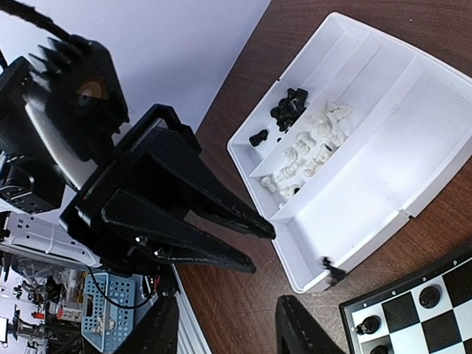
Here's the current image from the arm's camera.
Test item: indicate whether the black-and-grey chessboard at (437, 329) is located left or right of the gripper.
Right.
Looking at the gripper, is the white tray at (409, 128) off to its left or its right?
Right.
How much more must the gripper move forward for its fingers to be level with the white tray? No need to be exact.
Roughly 179 millimetres.
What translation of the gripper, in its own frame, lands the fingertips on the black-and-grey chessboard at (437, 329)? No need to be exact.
Right: 179 millimetres, down: 102 millimetres, forward: 21 millimetres.
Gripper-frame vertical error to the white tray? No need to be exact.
Up: 21 millimetres.
